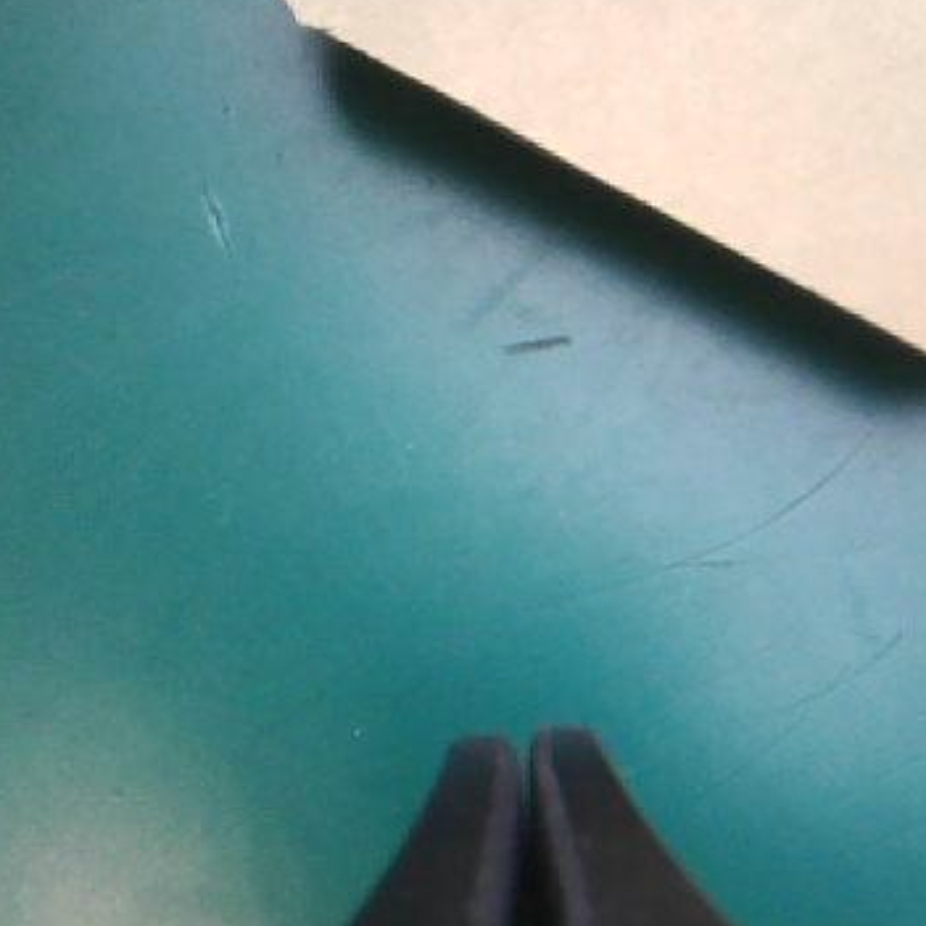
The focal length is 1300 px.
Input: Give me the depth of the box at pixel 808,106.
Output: 18.5cm
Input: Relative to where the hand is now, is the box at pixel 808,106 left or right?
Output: right
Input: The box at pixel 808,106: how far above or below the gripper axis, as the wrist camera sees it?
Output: 5.7cm up
